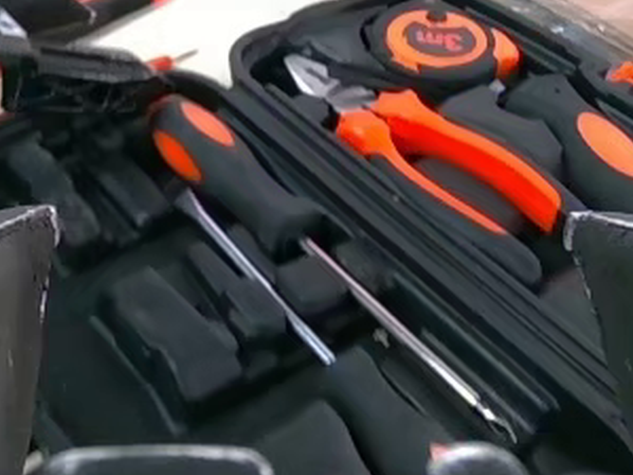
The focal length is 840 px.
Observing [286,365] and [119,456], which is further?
[286,365]

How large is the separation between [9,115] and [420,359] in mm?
176

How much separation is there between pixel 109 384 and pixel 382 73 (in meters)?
0.19

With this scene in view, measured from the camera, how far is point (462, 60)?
0.38 metres

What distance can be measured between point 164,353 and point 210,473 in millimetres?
213

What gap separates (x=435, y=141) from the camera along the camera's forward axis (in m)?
0.34

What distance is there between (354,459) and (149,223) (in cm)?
11.9

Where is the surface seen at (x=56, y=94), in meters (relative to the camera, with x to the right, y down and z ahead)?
(-0.095, -0.053, 0.301)

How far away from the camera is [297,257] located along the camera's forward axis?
0.980 feet

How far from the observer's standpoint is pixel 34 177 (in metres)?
0.30

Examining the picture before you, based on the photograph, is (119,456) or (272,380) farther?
(272,380)

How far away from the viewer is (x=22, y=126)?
0.32 metres

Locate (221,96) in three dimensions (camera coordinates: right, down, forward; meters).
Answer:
(-0.039, -0.059, 0.347)

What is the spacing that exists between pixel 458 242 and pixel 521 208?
0.04 metres

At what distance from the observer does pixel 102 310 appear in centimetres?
27.7

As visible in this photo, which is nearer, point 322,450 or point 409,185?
point 322,450

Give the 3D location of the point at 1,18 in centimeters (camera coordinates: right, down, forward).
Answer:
(-10.7, -7.5, 27.7)

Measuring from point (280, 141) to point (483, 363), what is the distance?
12.0 cm

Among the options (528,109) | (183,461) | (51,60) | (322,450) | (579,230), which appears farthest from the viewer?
(528,109)

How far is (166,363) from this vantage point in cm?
25.9

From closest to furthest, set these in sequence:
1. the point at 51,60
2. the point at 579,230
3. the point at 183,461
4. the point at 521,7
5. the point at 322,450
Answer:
1. the point at 183,461
2. the point at 579,230
3. the point at 322,450
4. the point at 51,60
5. the point at 521,7

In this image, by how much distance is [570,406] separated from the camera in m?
0.25

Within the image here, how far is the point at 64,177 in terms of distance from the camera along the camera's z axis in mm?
310
